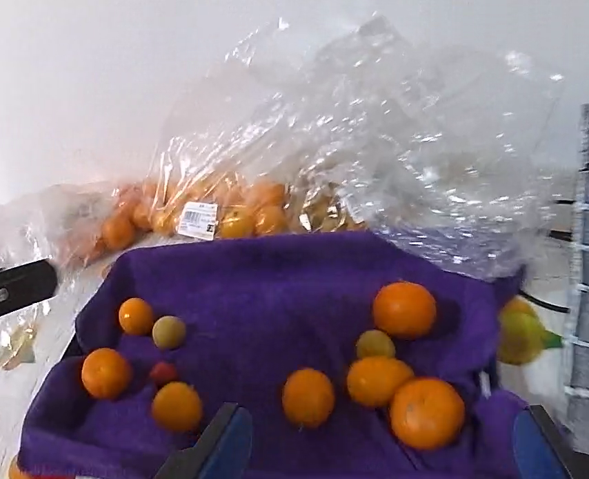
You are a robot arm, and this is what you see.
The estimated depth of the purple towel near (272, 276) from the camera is 36.6 centimetres.
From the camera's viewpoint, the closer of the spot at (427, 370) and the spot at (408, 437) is the spot at (408, 437).
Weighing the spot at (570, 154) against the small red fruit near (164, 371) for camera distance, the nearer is the small red fruit near (164, 371).
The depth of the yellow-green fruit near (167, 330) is 32.2 centimetres.
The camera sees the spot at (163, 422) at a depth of 25.3 centimetres.
